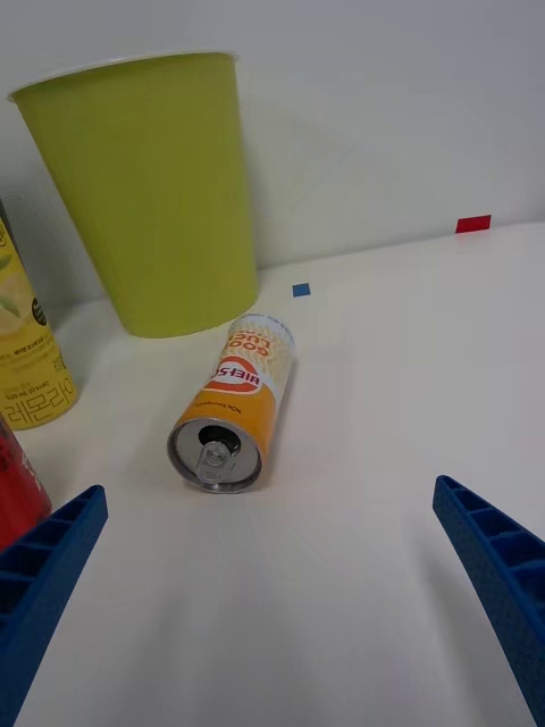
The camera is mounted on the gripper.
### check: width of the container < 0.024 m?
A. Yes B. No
B

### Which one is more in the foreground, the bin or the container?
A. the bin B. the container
B

